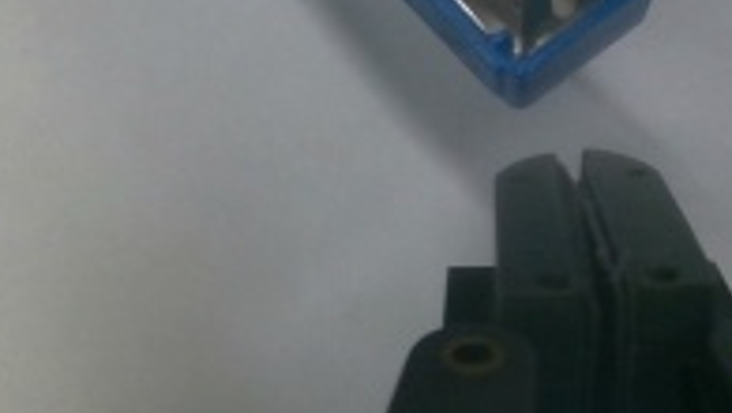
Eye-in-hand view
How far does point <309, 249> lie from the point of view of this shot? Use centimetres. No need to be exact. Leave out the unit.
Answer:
12
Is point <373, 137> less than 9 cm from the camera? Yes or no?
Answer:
no
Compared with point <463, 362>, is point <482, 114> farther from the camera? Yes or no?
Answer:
yes
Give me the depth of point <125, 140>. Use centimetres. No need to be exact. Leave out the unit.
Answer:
13
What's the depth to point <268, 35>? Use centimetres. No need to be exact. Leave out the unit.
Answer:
13
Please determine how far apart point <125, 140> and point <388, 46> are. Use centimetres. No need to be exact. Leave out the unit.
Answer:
4
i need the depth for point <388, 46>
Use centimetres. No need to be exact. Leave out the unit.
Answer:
13
